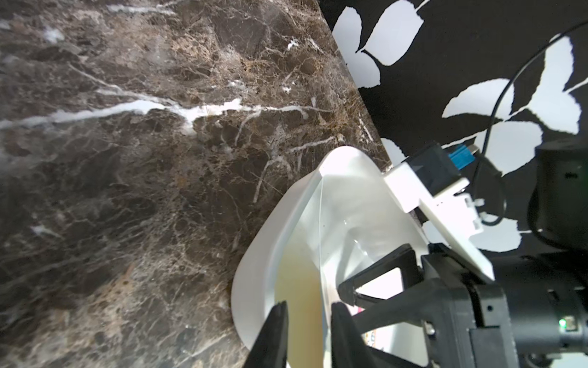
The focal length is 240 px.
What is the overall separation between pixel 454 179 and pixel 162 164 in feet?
0.659

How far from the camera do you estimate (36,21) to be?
0.141 m

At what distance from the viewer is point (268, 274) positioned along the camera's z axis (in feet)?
0.389

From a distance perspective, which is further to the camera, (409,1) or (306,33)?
(409,1)

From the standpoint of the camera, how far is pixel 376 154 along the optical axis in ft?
1.181

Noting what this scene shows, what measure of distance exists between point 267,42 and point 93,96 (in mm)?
178

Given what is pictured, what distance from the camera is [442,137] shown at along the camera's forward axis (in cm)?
39.7

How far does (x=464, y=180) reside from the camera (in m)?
0.159

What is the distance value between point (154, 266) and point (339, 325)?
119 mm

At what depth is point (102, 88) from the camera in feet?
0.505

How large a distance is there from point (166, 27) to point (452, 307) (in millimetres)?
269

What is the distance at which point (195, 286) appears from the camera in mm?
158

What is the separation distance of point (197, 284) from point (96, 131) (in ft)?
0.349

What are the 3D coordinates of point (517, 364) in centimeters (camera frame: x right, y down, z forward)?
(12.0, 9.0, 12.4)

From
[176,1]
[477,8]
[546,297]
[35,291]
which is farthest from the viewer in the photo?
[477,8]

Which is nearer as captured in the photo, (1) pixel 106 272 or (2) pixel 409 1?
(1) pixel 106 272

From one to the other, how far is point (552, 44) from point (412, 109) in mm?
179

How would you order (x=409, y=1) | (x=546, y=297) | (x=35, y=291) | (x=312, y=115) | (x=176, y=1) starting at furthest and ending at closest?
(x=409, y=1)
(x=312, y=115)
(x=176, y=1)
(x=546, y=297)
(x=35, y=291)

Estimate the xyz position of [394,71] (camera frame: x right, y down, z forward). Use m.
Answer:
(0.177, -0.186, 0.407)

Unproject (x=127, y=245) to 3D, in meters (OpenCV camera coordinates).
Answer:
(-0.095, 0.033, 0.142)

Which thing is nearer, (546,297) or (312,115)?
(546,297)

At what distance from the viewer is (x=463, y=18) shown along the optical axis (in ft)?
1.061

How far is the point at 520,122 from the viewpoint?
327 mm
